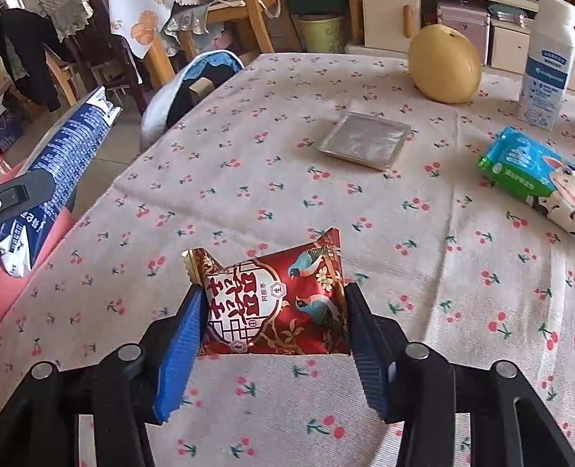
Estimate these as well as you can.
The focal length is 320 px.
Prompt: camera to pixel (x=57, y=334) distance pls
(in cm) Roughly is fine. Leave out the unit.
Response: 18

Prompt: What is the distance between the camera and pixel (x=106, y=406)? (in cm) Roughly is fine. Leave out the unit.
Response: 5

Prompt: Looking at this photo, what's the depth of pixel (x=53, y=92)? (in cm) Roughly is fine. Leave out the unit.
Response: 114

Prompt: which one is more distant pixel (x=319, y=85) or pixel (x=524, y=368)
Response: pixel (x=319, y=85)

Prompt: Tell me the distance from the viewpoint to pixel (x=309, y=396). (in cm) Roughly is fine. Leave out the unit.
Response: 14

Prompt: In three-dimensional space, how far apart are pixel (x=319, y=85) and pixel (x=458, y=311)? (in cm) Roughly is fine. Leave out the unit.
Response: 28

